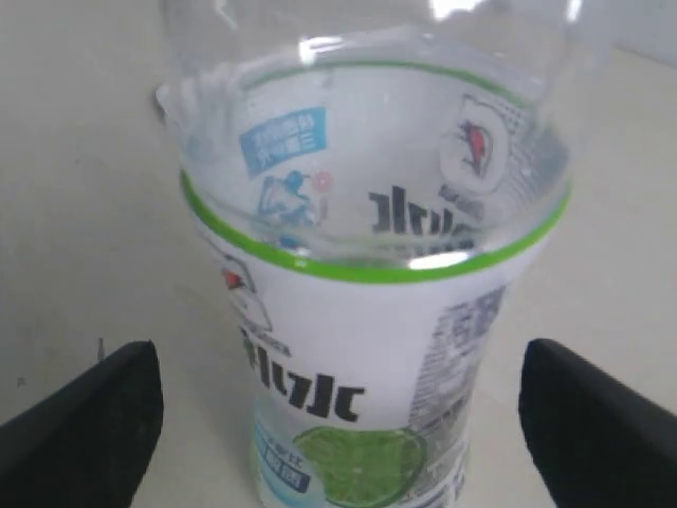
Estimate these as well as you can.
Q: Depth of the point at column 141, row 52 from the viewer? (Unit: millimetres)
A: approximately 480 mm
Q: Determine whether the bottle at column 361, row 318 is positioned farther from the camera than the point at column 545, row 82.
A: no
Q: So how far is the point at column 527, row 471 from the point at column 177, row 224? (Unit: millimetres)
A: approximately 213 mm
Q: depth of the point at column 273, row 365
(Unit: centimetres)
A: approximately 10.4 cm
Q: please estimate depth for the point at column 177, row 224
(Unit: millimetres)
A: approximately 298 mm
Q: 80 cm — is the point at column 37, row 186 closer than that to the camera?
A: yes
